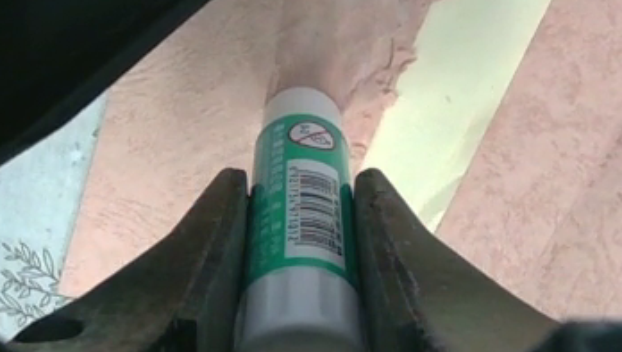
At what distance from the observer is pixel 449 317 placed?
7.9 cm

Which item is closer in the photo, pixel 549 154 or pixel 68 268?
pixel 549 154

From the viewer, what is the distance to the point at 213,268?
95 millimetres

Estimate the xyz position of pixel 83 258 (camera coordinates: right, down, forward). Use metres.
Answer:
(-0.058, 0.021, 0.201)

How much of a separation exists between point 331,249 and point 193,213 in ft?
0.072

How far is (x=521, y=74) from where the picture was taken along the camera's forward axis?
0.166m

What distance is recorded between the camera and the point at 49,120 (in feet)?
0.372

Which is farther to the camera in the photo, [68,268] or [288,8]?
[68,268]

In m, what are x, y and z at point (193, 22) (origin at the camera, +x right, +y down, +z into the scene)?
(-0.025, -0.033, 0.164)

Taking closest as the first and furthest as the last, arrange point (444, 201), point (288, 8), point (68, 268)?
point (288, 8) < point (444, 201) < point (68, 268)

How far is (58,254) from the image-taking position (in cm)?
20.1

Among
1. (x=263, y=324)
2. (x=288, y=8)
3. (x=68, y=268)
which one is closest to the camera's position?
(x=263, y=324)

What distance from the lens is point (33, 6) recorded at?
0.116m

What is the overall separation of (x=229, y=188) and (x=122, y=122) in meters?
0.059

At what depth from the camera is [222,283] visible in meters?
0.098

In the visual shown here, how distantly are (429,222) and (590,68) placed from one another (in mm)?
51

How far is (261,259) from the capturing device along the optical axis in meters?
0.120

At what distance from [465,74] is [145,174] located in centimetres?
7.8

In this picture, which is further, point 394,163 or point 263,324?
point 394,163

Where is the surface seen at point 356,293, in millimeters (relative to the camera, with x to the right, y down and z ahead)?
(7, 17, 118)

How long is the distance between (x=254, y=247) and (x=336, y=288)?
1.6 cm

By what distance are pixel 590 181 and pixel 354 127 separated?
0.182ft

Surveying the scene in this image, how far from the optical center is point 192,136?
17.9 cm
